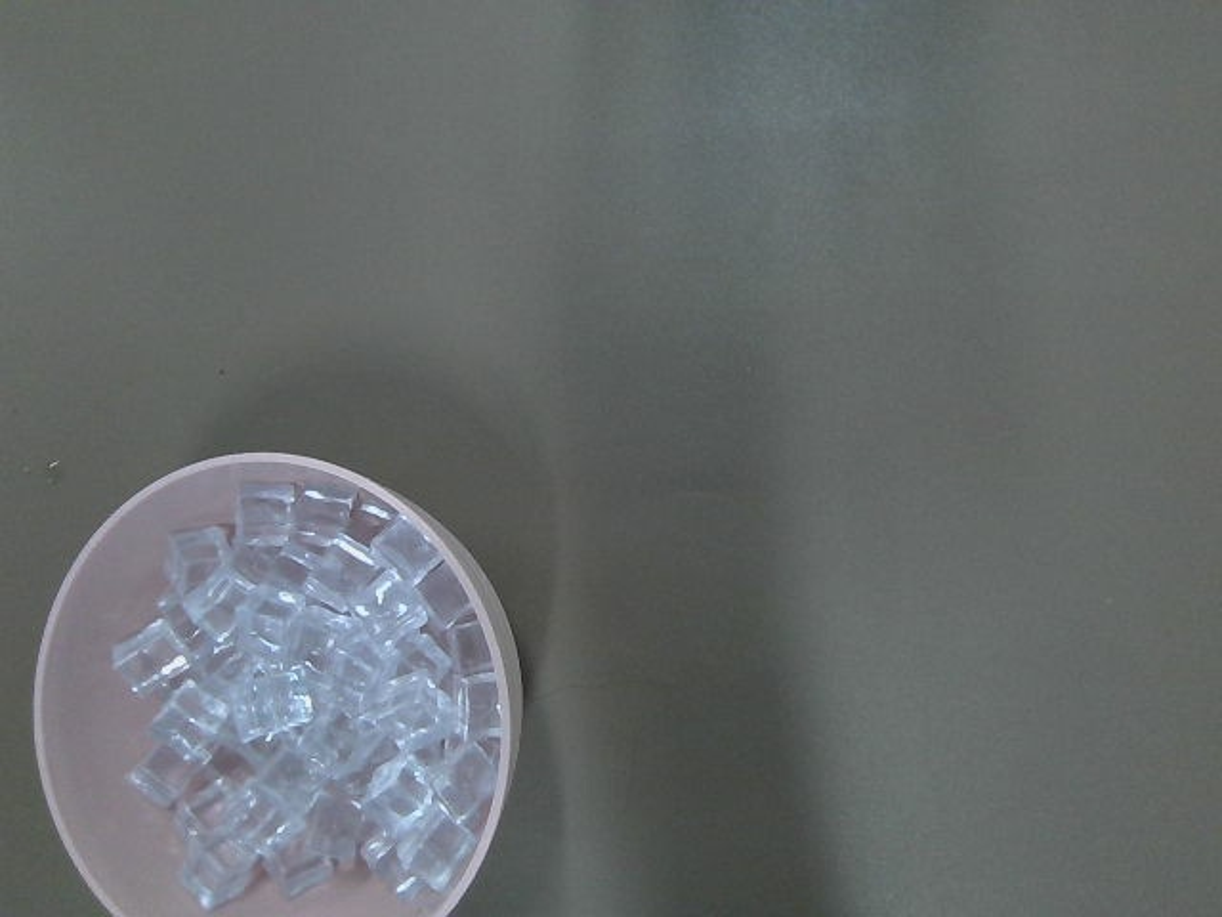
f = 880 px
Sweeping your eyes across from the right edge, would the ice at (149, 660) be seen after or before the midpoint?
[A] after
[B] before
A
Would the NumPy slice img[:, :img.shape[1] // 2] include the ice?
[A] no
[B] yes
B
